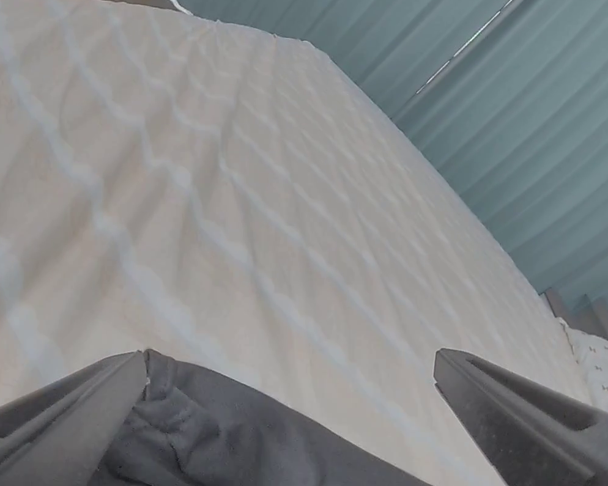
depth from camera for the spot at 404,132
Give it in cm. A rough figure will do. 146 centimetres
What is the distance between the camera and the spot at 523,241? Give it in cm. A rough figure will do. 148 centimetres
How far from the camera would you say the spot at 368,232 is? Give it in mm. 438 millimetres
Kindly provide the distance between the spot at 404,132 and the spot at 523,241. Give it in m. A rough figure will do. 0.85 metres
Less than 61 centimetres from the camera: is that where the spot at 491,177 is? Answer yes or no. No
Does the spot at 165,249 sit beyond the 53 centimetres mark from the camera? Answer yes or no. No
